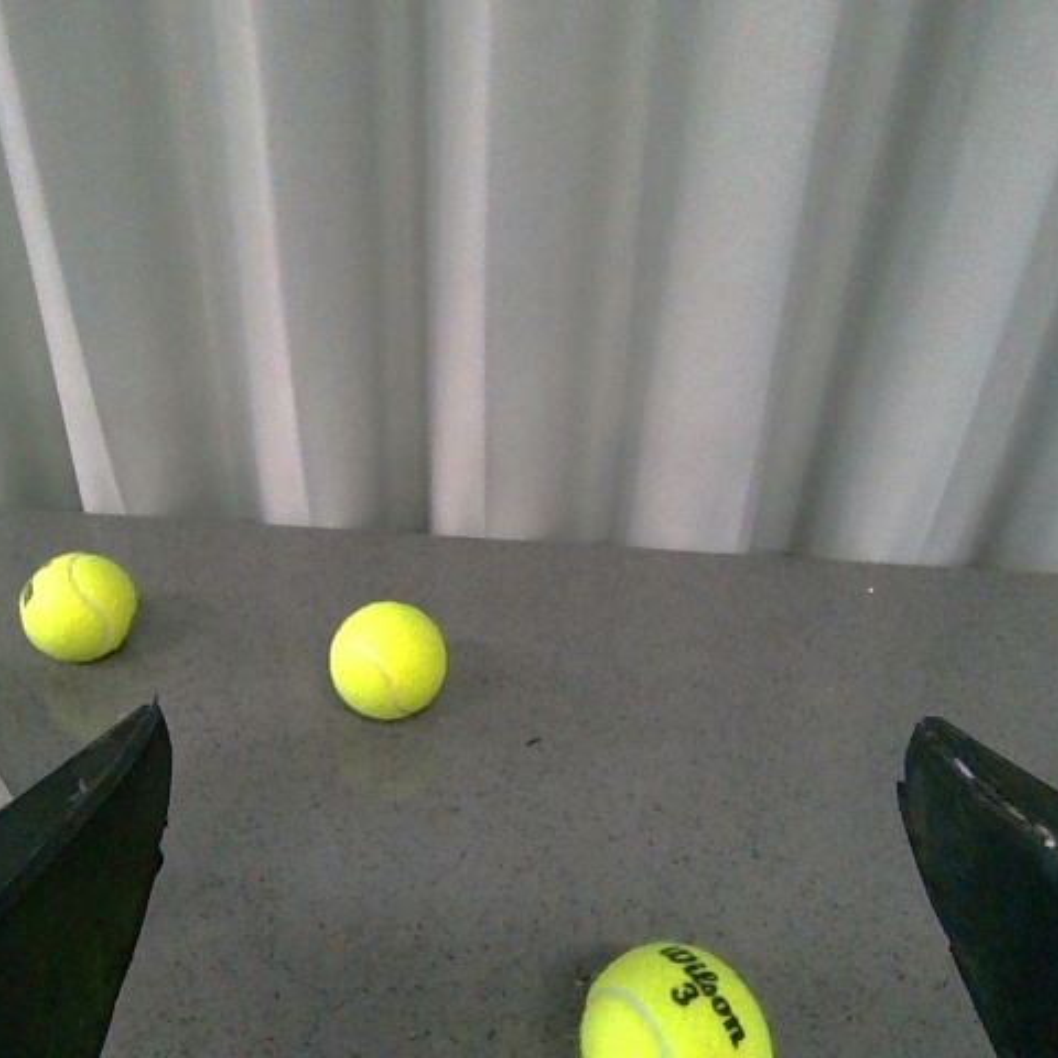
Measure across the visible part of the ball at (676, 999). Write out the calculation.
Actual size ≈ 6.1 cm
Opposite edges: (587, 999), (754, 999)
Apparent size = 754 - 587 = 167 px
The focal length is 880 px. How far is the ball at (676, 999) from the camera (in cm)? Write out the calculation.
Distance = focal length × actual size / apparent size = 880 × 6.1 / 167 = 32.1 cm
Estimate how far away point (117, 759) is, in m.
0.087
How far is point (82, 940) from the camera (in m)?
0.081
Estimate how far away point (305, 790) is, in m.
0.477
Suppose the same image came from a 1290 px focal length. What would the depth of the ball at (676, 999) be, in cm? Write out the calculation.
Distance = focal length × actual size / apparent size = 1290 × 6.1 / 167 = 47.1 cm
